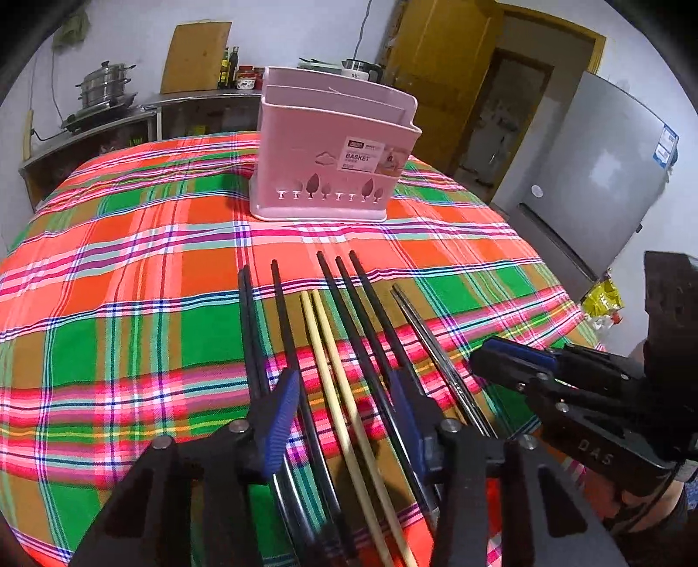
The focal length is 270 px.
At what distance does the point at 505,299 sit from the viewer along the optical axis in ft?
0.799

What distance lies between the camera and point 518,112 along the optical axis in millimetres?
2333

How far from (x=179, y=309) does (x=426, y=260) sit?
0.216 m

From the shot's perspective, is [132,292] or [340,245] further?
[340,245]

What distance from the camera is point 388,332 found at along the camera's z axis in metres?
0.180

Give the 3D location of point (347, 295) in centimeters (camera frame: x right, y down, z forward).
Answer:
(0.1, -0.7, 19.6)

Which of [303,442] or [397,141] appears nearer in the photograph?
[303,442]

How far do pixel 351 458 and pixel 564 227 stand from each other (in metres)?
1.164

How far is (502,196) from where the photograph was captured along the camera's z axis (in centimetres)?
247.1

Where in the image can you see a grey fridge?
(611,183)

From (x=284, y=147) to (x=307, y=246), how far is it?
0.286 ft

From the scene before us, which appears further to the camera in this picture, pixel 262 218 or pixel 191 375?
pixel 262 218

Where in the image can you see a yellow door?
(441, 66)

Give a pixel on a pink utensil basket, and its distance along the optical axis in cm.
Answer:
[332, 153], 20.4 cm

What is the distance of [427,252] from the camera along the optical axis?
260mm

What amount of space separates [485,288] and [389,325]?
132 millimetres

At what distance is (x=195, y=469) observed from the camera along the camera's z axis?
61 millimetres

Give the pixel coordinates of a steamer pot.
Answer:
(105, 92)

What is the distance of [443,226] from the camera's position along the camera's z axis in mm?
307

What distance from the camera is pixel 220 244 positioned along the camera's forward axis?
19.5 cm

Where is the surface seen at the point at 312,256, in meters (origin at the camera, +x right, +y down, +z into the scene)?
(-0.027, -0.039, 0.213)
